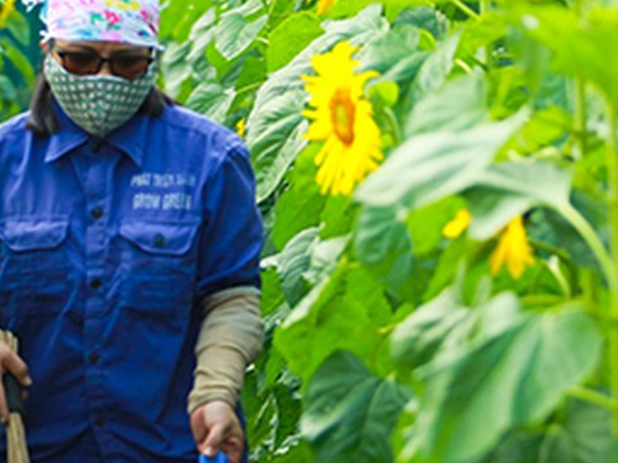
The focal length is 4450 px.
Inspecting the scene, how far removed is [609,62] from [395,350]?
575 mm

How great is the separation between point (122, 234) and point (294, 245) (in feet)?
3.42

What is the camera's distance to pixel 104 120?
911 centimetres

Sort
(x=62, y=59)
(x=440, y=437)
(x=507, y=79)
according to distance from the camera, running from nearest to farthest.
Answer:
(x=440, y=437), (x=507, y=79), (x=62, y=59)

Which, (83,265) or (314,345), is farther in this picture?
(83,265)

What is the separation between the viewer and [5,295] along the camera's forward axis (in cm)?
919

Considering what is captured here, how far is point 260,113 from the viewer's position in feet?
28.7

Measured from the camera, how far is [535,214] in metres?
5.30

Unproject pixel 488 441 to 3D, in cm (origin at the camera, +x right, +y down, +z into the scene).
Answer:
(19, 22, 469)

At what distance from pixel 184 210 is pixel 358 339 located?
2.69 meters

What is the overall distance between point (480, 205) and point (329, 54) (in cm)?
197

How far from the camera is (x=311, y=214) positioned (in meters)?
8.27

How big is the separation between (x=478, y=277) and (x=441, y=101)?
0.38 m

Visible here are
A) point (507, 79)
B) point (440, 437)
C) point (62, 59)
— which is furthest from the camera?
point (62, 59)

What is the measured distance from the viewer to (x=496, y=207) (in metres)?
5.02

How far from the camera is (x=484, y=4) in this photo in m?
6.65

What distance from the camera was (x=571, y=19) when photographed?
503 centimetres

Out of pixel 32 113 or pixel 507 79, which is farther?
pixel 32 113

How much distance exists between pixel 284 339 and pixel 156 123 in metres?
2.77

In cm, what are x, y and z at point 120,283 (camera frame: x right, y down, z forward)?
(-39, 11, 911)

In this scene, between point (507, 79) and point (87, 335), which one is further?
point (87, 335)

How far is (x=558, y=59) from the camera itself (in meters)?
4.93

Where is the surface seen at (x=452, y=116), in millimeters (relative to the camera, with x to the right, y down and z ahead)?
(181, -146, 5646)
